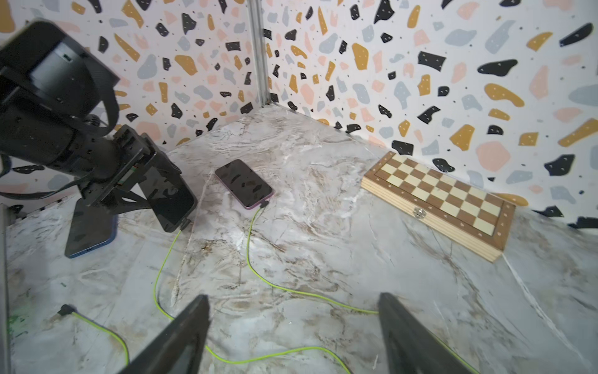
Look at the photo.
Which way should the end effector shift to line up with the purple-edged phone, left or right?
left
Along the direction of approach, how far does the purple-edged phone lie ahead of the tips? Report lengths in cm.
34.1
